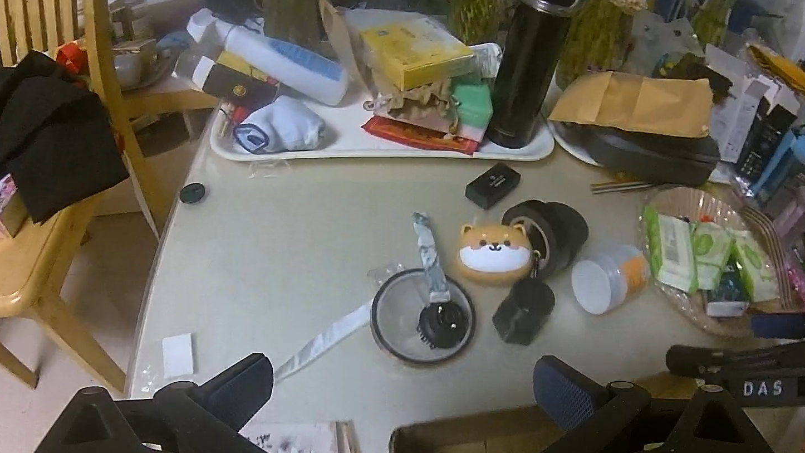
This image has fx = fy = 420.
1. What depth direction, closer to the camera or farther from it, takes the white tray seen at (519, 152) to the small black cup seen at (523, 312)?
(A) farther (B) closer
B
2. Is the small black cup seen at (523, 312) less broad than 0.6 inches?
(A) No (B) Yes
A
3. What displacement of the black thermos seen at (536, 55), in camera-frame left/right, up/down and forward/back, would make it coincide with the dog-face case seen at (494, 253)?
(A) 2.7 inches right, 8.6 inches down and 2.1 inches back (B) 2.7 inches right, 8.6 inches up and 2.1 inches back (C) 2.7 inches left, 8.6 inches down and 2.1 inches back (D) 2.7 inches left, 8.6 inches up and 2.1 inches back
C
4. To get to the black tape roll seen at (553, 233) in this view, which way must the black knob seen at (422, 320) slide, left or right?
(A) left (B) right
B
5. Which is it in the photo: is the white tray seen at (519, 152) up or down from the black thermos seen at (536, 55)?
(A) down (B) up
A
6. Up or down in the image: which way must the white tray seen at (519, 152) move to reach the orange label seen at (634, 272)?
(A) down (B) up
A
